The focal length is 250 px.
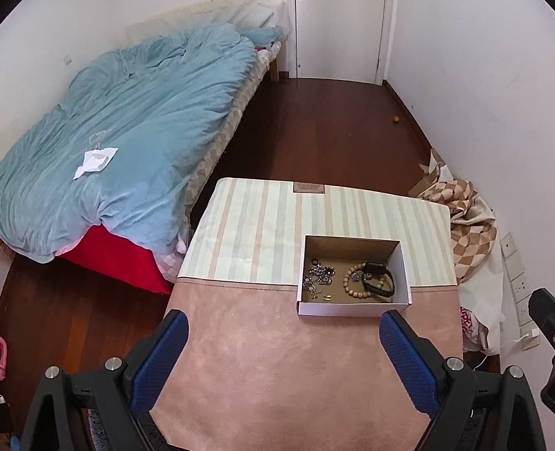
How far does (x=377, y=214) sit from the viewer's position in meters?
0.531

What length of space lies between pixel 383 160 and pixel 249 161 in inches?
30.63

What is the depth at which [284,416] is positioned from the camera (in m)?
0.302

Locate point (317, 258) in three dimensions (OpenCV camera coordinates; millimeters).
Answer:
(77, 62, 468)

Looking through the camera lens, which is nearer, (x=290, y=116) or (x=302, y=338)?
(x=302, y=338)

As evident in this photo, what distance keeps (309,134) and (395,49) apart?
1.324m

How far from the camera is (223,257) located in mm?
483

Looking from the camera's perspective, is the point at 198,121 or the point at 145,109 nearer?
the point at 198,121

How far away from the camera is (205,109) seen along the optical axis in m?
0.669

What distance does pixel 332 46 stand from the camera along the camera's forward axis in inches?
72.47

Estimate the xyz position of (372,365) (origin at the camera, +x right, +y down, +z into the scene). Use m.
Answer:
(0.158, 0.229, 0.342)

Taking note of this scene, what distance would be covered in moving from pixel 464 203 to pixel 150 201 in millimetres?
1029

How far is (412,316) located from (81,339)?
4.027 ft

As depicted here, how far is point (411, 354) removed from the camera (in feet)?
0.243

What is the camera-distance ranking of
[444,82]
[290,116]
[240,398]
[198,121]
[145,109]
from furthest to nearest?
[290,116] → [444,82] → [145,109] → [198,121] → [240,398]

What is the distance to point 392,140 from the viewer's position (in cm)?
147.1

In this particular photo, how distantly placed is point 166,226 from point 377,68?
244.5 cm

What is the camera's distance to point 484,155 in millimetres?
779

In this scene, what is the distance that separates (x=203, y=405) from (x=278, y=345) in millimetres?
167

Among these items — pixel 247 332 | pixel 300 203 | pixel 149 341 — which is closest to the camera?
pixel 149 341

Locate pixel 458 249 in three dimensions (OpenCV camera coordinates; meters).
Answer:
(0.669, 0.079, 0.737)

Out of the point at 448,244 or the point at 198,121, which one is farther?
the point at 198,121

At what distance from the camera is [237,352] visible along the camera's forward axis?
14.61 inches
